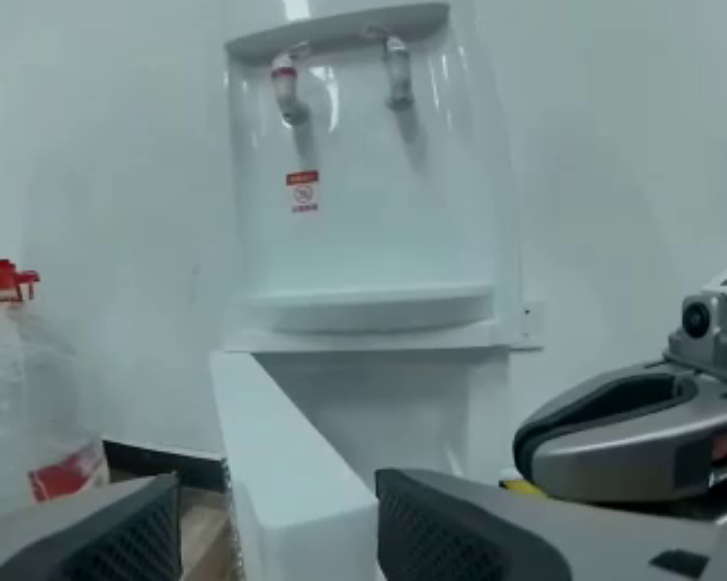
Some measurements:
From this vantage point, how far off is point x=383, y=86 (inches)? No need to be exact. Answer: Roughly 13in.
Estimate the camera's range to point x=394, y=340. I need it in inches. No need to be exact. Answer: I'd say 12in.
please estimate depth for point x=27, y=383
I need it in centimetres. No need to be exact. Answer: I'd say 25cm.
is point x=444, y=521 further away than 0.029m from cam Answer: yes
